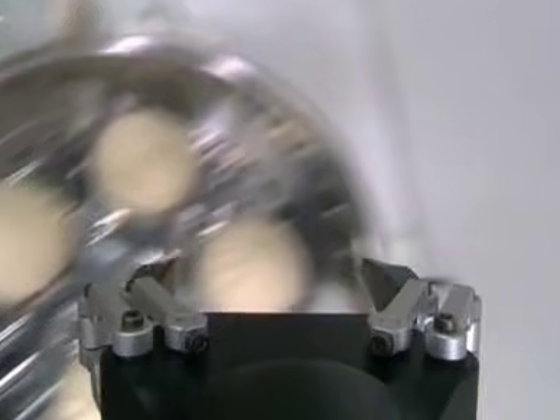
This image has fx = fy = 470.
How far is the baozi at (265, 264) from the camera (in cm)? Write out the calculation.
True span ≈ 7.2 cm
Endpoints: (199, 264), (308, 264)
Span in the image = 308 - 199 = 109 px
Distance from the camera = focal length · true span / span in the image = 470 · 7.2 / 109 = 31.0 cm
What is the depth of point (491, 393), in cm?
44.1
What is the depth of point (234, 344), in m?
0.149
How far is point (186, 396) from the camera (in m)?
0.123
